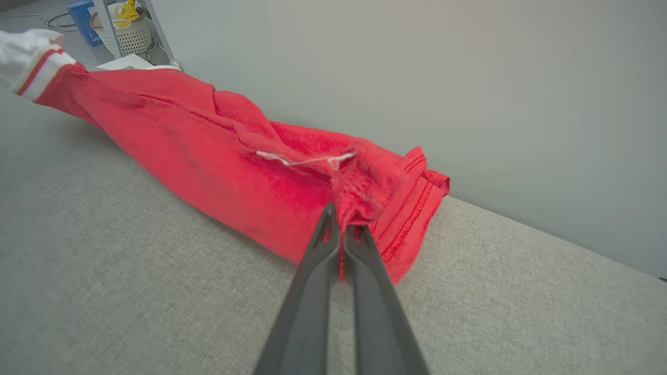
**The point at (192, 335) is how far from the camera? [cm]**
15.9

**Estimate how far from the lens the point at (122, 170) is. [cm]**
24.4

**closer to camera: the point at (92, 182) or the point at (433, 314)?**
point at (433, 314)

**The point at (167, 289) or the point at (112, 172): which one is farther away from the camera?**
point at (112, 172)

**The point at (568, 266) — depth? [cm]**
21.3

